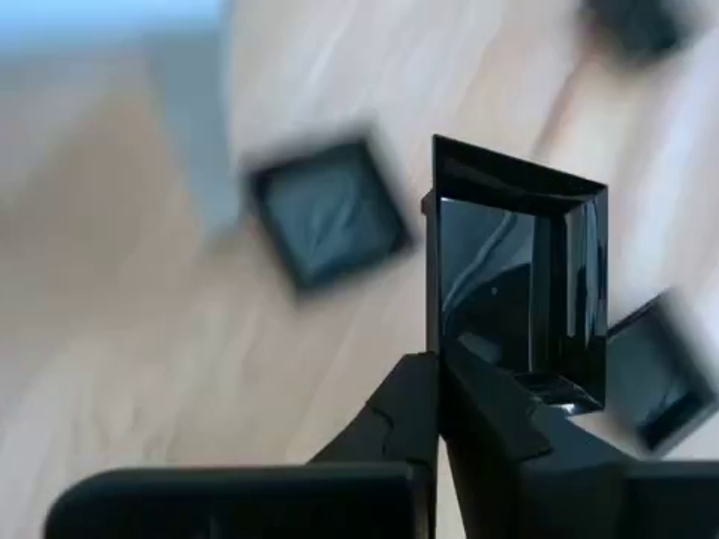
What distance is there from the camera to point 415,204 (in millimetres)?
230

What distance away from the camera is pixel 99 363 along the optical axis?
189 millimetres

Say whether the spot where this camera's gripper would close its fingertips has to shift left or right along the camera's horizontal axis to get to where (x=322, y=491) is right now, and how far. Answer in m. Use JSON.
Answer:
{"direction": "left", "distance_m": 0.019}

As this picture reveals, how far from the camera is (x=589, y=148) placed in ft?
0.850

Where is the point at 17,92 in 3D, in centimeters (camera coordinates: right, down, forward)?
(-13.7, -7.1, 20.1)

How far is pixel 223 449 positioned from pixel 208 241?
84 millimetres

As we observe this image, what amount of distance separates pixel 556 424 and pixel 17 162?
8.53 inches

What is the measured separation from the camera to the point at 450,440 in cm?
8.8

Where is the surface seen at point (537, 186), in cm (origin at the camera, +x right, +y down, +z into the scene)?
(4.7, -2.2, 12.6)

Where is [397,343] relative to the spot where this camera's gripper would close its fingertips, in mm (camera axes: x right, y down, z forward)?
(1, 13, 106)

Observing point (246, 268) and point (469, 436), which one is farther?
point (246, 268)

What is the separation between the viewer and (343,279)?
0.212 m

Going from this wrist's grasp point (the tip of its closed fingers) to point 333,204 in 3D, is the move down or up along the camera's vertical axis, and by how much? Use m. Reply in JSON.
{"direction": "up", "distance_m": 0.049}

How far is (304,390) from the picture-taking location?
0.203 meters

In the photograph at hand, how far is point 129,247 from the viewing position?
0.652 feet

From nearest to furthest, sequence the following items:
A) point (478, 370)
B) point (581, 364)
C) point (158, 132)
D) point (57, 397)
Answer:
point (478, 370) < point (581, 364) < point (57, 397) < point (158, 132)

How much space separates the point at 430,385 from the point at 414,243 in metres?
0.148

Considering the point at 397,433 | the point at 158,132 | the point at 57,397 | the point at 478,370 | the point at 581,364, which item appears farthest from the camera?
the point at 158,132

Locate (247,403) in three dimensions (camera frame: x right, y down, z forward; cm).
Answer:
(-4.5, 5.4, 19.7)

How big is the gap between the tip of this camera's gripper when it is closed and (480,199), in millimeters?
44

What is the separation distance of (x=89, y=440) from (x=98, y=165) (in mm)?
108

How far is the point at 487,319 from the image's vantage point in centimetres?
12.5

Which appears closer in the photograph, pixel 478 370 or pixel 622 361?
pixel 478 370

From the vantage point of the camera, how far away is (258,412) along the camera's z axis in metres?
0.197

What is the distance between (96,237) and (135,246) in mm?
15

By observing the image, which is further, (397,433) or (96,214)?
(96,214)

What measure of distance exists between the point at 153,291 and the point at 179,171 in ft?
0.170
